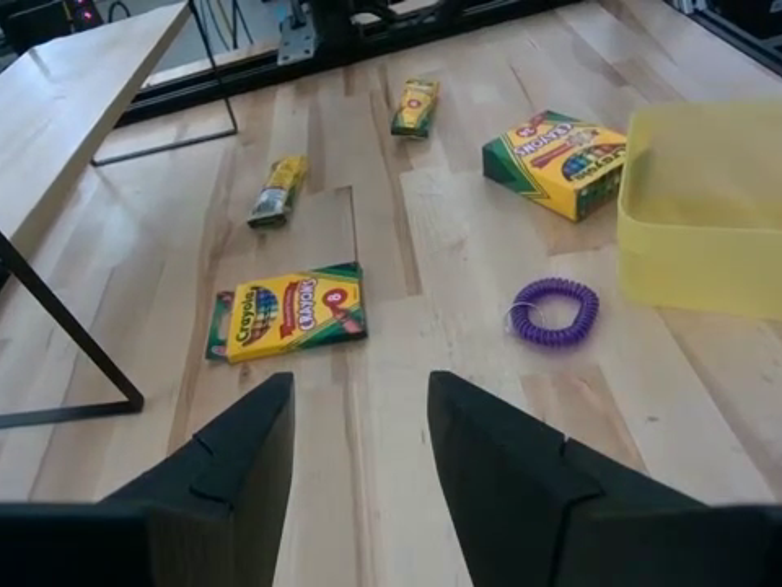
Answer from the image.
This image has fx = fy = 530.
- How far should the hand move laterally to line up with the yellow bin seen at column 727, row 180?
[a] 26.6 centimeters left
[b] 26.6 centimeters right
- b
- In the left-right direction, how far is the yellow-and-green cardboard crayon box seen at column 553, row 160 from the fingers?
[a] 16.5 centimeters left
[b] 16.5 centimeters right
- b
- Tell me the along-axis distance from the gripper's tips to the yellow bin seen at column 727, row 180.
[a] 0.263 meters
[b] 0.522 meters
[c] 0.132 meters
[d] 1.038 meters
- a
